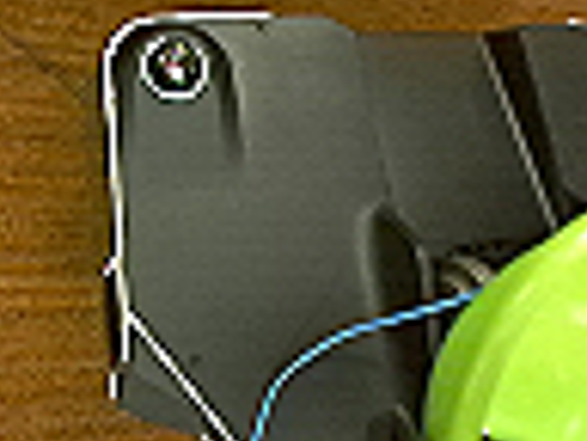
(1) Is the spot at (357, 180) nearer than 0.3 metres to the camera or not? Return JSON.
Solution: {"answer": false}
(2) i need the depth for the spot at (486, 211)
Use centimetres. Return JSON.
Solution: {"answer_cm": 54.7}
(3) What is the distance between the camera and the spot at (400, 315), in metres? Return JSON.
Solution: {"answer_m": 0.416}
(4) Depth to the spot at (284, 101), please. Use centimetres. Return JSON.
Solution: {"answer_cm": 48.5}
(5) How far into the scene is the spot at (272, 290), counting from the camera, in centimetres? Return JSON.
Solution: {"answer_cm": 43.9}
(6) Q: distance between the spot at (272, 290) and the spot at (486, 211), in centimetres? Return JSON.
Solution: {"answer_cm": 24.4}
